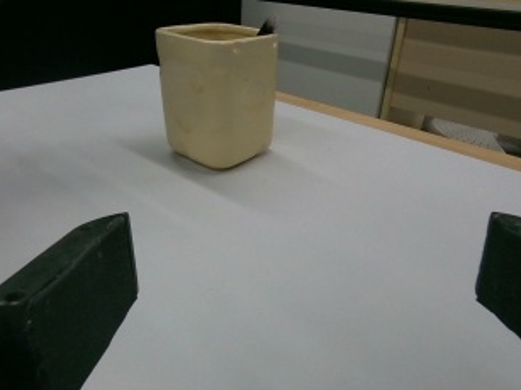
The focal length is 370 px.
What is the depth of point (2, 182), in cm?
29.6
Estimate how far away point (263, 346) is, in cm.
18.1
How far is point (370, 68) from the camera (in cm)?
145.6
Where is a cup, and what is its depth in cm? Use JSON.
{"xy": [218, 60], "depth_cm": 27.2}
